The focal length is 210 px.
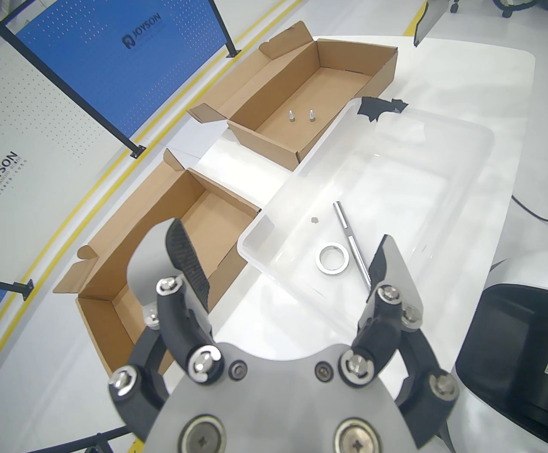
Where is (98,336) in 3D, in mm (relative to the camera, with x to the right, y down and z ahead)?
(-276, 172, 300)

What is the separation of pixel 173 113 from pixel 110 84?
586mm

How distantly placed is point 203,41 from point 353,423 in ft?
9.049

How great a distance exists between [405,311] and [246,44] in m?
2.989

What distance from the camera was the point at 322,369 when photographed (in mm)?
60

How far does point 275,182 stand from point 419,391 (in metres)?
0.374

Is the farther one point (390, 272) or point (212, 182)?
point (212, 182)

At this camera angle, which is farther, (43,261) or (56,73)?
(43,261)

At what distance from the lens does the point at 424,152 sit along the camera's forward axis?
0.338 metres

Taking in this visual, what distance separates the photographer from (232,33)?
225.2 centimetres

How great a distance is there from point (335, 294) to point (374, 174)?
0.212 meters

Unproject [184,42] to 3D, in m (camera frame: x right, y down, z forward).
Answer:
(-0.831, -1.704, 1.793)

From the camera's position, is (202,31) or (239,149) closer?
(239,149)

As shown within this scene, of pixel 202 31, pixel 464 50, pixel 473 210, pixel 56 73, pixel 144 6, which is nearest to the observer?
pixel 473 210

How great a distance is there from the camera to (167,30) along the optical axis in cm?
163.0

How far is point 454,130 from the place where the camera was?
27.0 cm

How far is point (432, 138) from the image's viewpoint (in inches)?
12.07

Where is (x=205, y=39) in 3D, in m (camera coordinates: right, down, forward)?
(-0.682, -1.855, 1.938)

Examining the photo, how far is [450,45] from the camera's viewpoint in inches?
16.80

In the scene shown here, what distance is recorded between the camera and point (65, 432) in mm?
858

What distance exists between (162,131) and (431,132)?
7.206ft

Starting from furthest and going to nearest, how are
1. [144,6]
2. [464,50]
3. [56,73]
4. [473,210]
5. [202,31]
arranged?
[202,31] → [144,6] → [56,73] → [464,50] → [473,210]

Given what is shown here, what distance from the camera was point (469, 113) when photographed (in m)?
0.341
